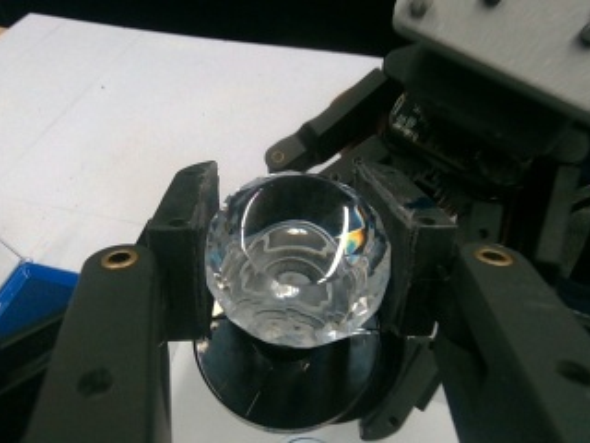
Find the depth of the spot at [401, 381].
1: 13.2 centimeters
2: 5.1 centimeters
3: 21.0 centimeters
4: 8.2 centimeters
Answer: 1: 13.2 centimeters
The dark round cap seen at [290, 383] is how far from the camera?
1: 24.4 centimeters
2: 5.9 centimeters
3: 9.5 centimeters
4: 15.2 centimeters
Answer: 3: 9.5 centimeters
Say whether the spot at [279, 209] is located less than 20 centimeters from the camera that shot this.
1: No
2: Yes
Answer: 2: Yes
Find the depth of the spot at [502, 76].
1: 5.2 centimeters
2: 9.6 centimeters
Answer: 2: 9.6 centimeters
